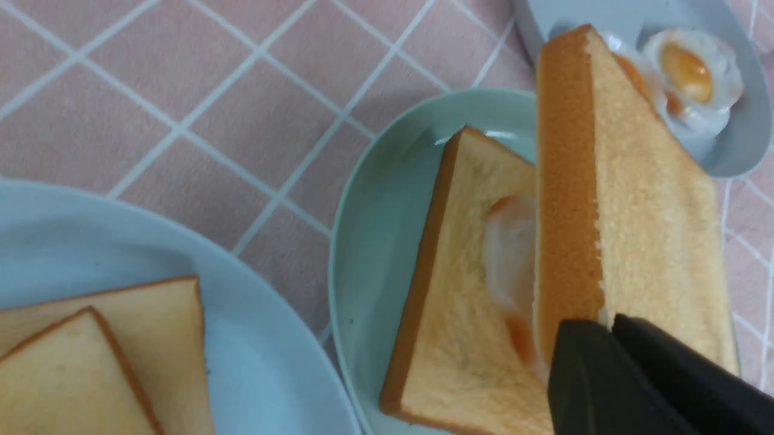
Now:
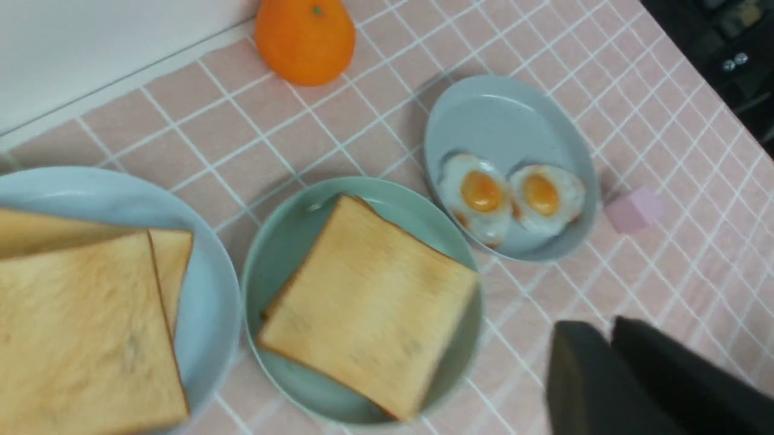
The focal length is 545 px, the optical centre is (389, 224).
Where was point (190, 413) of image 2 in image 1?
out of view
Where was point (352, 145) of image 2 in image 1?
[412, 42]
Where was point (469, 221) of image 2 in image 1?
hidden
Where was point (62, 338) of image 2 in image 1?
out of view
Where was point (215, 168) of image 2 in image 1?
[189, 128]
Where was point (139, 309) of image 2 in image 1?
out of view
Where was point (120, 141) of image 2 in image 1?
out of view
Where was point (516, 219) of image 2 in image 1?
[675, 115]
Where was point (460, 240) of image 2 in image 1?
hidden
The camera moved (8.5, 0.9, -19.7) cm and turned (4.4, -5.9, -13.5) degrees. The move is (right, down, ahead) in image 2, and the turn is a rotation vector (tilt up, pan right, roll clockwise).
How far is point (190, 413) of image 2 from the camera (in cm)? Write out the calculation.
Same point in image 1: out of view, so can't triangulate
Depth by eye ≈ 31.0 cm
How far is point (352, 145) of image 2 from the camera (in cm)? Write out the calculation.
Same point in image 1: (412, 42)
Lens distortion: small
With the camera's turn undone = (412, 42) rotated by (-4.4, 5.9, 13.5) degrees = (504, 102)
Disparity in x = 504 − 352 = 152 px
Pixels from centre = 504 − 389 = 115 px
Depth = (focal length × move right − pixels from centre × move ahead) ÷ disparity = (545 × 8.5 − 115 × (-19.7)) ÷ 152 = (4632.5 − (-2265.5)) ÷ 152 = 6898 ÷ 152 = 45.4 cm
